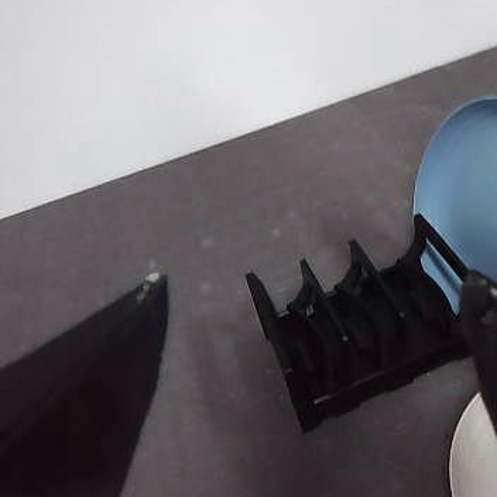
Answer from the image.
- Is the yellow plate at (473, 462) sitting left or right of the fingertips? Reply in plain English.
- Compared with the jaws, the yellow plate at (473, 462) is off to the right.
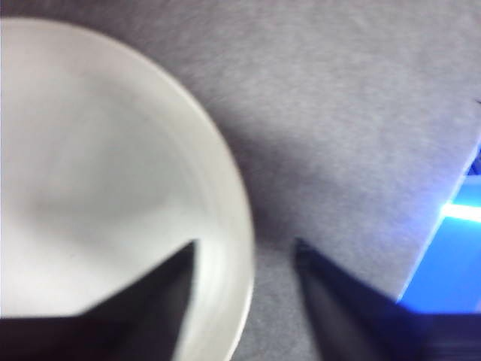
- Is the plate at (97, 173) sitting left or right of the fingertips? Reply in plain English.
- Compared with the jaws, the plate at (97, 173) is off to the left.
